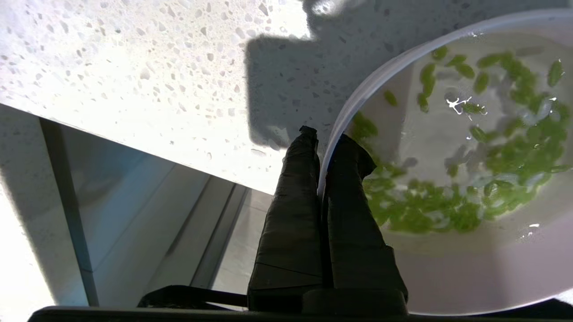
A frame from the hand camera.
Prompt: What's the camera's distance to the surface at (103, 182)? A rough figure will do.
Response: It's about 15 in away.

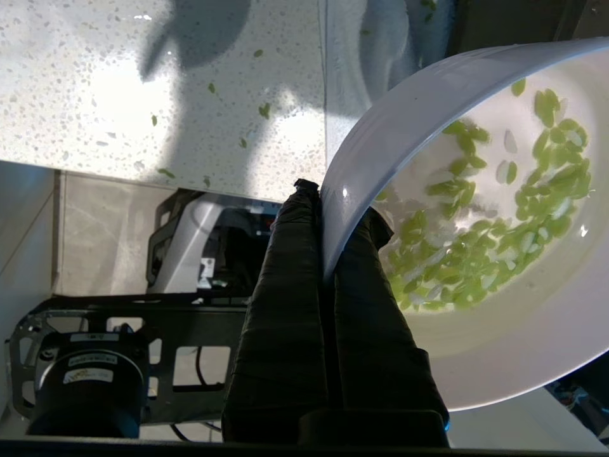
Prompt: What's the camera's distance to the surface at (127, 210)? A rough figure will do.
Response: It's about 52 in away.

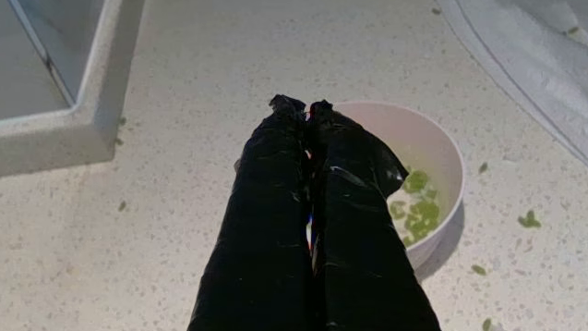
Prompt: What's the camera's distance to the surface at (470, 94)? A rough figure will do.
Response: It's about 16 in away.

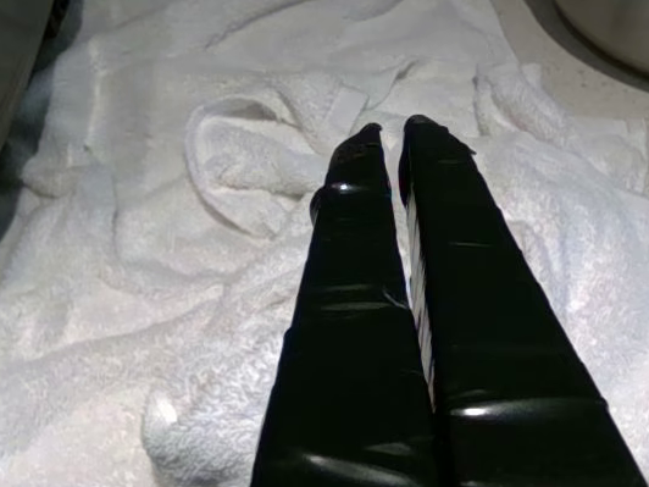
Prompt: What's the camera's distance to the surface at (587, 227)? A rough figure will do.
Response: It's about 14 in away.

